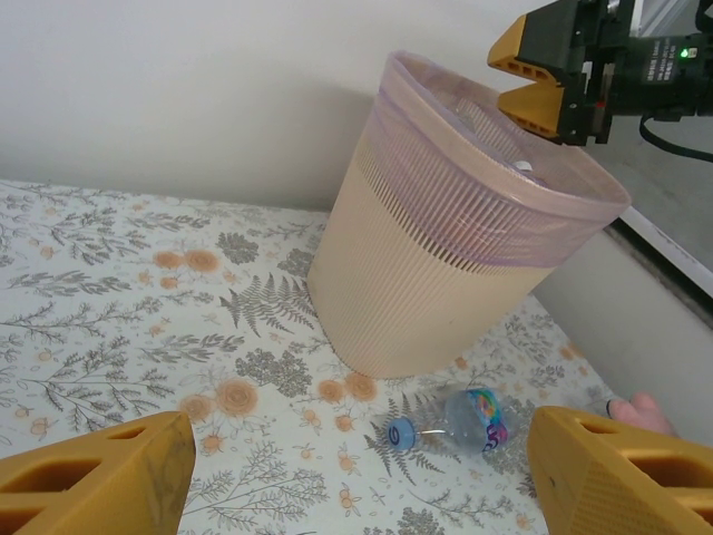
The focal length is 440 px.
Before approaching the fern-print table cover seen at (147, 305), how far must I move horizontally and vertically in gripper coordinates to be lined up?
left by 22.7 centimetres, then down by 16.8 centimetres
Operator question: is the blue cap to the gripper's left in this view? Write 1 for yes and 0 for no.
0
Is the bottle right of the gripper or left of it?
right
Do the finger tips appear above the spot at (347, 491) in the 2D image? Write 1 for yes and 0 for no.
1
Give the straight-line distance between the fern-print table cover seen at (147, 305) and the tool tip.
roughly 44.1 centimetres
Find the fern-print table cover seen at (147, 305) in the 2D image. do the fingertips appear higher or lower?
lower
